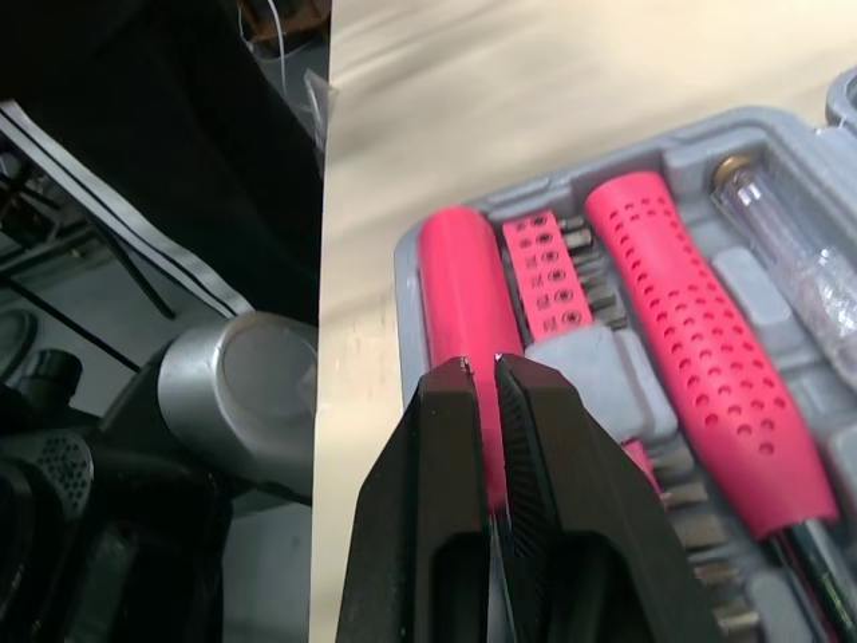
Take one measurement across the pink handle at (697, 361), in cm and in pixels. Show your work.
True span ≈ 2.1 cm
Endpoints: (665, 378), (751, 335)
Span in the image = sqrt((751 - 665)^2 + (378 - 335)^2) = 96 px
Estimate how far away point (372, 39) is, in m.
0.326
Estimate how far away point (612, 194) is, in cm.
15.2
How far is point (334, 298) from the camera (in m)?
0.196
